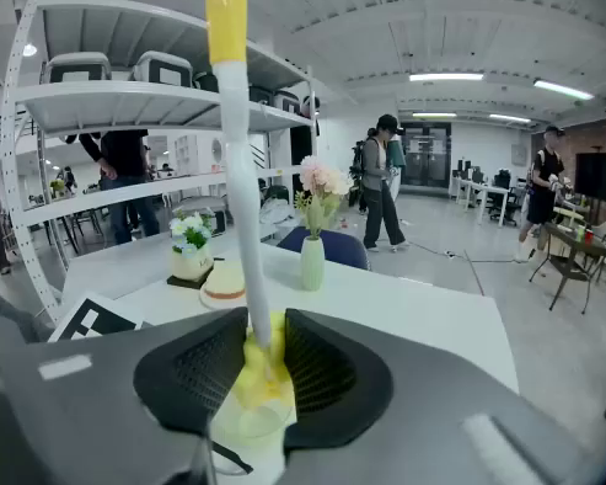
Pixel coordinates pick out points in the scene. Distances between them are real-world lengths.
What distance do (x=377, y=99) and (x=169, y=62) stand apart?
4.893m

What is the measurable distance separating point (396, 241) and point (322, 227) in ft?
7.540

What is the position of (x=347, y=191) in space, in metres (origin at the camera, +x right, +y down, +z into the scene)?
(0.087, -0.096, 0.347)

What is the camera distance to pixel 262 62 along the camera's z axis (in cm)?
94.5

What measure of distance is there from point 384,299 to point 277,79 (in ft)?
5.964

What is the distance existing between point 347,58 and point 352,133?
6.807 feet

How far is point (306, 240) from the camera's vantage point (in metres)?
0.403

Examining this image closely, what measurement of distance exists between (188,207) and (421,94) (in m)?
5.266

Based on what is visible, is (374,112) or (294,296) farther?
(374,112)

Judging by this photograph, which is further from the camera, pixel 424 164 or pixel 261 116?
pixel 424 164

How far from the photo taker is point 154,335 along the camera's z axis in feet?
0.190

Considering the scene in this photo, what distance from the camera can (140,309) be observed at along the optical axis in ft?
1.062

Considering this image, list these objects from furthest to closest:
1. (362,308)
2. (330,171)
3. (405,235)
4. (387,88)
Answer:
(387,88) > (405,235) > (362,308) > (330,171)

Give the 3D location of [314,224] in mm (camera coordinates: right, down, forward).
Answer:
(24, -37, 386)

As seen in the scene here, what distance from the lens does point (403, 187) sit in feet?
16.066

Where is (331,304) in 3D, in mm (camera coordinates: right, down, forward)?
(62, 134, 397)

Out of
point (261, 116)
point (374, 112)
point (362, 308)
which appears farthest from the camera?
point (374, 112)

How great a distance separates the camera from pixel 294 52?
1.810 meters

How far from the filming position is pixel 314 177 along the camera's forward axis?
0.370m

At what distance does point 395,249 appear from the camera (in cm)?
237.4

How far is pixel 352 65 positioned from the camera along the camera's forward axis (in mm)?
2422

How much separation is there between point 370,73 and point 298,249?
402.9cm

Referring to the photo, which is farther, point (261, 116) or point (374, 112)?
point (374, 112)
